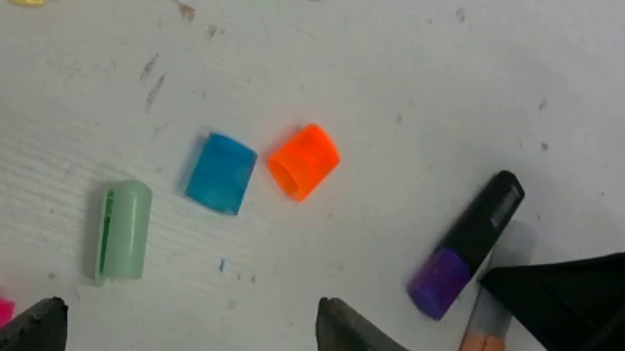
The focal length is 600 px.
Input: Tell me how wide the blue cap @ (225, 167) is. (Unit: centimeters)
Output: 2.4
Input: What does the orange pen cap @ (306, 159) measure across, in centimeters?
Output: 3.4
